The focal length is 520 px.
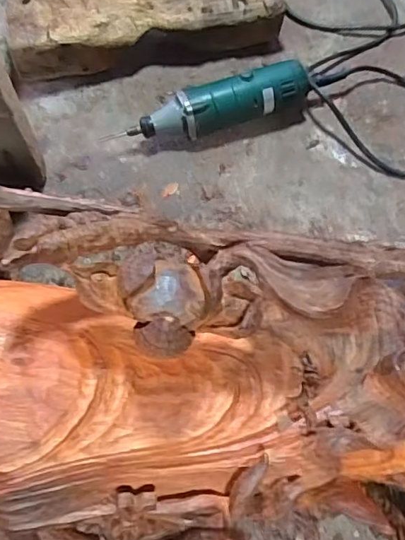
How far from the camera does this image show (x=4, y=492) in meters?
0.21

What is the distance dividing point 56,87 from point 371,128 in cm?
38.9

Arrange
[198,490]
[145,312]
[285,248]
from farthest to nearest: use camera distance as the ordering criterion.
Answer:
[285,248]
[198,490]
[145,312]

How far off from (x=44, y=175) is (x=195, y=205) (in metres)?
0.17

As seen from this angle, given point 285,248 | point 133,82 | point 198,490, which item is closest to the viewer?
point 198,490

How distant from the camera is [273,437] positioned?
0.24 meters

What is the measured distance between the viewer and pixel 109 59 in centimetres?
60.8

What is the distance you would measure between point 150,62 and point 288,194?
0.24m

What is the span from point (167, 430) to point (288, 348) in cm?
6.7

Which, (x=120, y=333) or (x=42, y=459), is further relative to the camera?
(x=120, y=333)

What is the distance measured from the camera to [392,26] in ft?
2.19

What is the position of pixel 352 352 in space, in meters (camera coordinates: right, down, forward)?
(0.069, 0.037, 0.244)

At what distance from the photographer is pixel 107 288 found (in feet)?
0.73

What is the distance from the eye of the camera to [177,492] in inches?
9.54

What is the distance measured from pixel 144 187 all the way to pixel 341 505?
0.39m

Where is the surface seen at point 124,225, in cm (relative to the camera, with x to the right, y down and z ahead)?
(-3.6, -2.1, 23.9)

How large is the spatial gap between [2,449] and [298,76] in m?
0.50

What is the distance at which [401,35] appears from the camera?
665mm

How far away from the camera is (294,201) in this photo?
574 mm

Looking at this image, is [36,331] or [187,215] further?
[187,215]

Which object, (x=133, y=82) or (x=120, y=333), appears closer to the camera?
(x=120, y=333)

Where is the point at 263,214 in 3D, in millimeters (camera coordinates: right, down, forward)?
(67, -61, 564)

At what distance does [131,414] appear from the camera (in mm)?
230
